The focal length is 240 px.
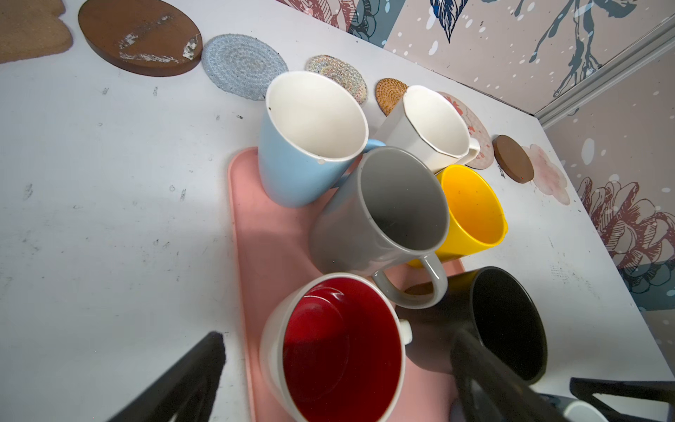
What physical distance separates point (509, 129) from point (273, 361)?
686mm

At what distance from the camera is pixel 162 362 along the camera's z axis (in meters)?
0.17

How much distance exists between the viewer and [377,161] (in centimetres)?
19.0

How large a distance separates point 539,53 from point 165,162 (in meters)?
0.80

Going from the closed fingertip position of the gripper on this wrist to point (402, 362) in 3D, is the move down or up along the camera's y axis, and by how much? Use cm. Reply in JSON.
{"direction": "down", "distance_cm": 4.4}

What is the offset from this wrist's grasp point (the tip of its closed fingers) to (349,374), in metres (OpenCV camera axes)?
(0.012, 0.079, 0.101)

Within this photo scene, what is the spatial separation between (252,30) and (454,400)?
0.50m

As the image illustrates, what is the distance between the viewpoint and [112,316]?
0.17 metres

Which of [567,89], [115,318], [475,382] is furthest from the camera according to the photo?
[567,89]

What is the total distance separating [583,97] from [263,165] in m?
0.89

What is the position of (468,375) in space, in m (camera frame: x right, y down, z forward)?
(0.047, 0.056, 0.084)

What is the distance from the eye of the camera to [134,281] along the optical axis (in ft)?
0.59

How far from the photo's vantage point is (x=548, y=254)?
429 mm

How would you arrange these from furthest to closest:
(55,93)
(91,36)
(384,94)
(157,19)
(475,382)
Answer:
1. (384,94)
2. (157,19)
3. (91,36)
4. (55,93)
5. (475,382)

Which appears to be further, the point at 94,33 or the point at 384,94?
the point at 384,94

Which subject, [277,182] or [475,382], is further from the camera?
[277,182]

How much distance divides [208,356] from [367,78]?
438mm

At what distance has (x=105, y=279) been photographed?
0.574ft

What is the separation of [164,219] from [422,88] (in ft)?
0.90

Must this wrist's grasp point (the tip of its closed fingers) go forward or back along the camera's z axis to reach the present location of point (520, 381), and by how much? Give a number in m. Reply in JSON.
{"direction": "back", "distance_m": 0.026}

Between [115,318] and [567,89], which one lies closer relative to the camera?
[115,318]

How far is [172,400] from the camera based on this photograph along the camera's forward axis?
67mm

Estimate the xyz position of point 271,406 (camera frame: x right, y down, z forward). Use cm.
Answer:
(-5.0, 14.4, 18.2)

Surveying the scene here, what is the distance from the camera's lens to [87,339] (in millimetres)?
159

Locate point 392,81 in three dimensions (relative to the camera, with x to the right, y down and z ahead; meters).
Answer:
(0.104, -0.213, 0.436)

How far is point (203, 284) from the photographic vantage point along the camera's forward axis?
0.650ft

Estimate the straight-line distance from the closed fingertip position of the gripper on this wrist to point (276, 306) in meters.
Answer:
0.12
